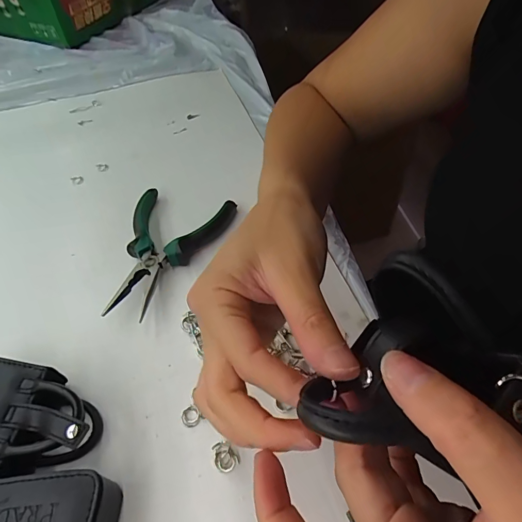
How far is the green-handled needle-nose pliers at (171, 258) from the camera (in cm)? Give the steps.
Edges: (147, 190), (106, 315)
Actual span parallel to the image plane ≈ 12.1 cm
Span in the image = sqrt((147 - 106)^2 + (315 - 190)^2) = 132 px
Focal length ≈ 380 px
Depth = focal length * actual span / span in the image = 380 * 12.1 / 132 = 34.8 cm
